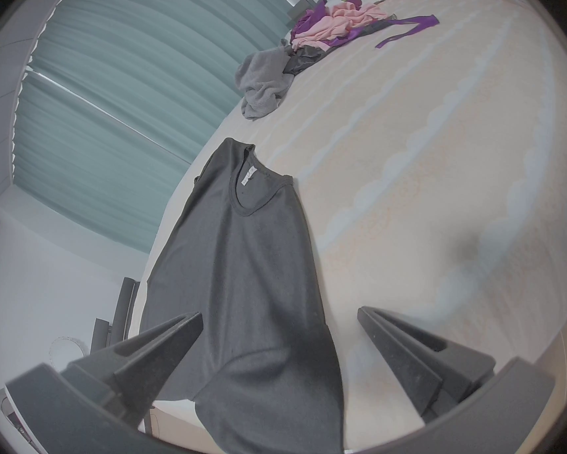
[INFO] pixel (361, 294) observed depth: 8.9 cm
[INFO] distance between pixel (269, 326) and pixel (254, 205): 13.5 cm
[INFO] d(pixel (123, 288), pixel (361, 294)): 268.3 cm
